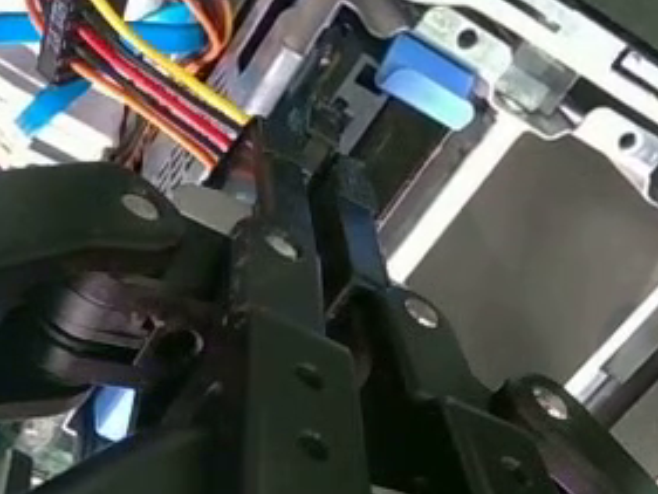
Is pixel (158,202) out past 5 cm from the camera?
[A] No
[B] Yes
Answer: B
